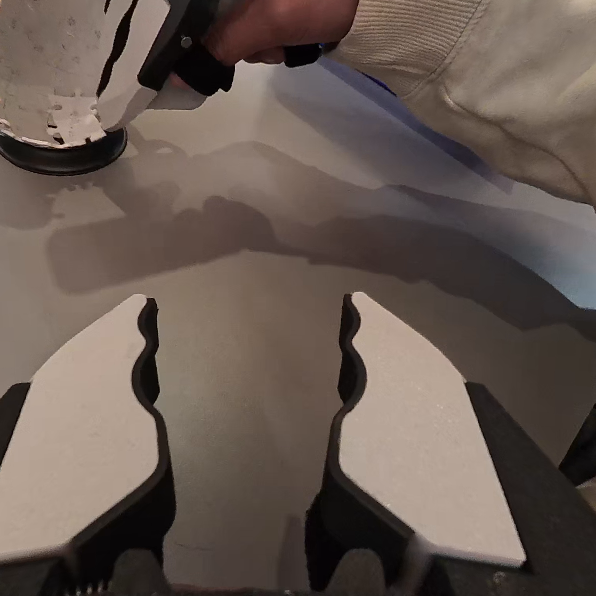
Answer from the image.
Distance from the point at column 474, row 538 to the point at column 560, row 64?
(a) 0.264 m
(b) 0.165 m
(a)
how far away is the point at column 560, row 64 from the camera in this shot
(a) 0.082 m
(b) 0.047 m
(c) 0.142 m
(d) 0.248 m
(d)
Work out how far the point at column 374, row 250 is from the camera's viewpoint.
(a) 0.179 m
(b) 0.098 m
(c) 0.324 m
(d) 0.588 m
(c)
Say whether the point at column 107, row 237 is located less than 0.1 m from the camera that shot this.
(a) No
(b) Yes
(a)
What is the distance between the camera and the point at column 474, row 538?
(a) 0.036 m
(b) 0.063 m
(b)
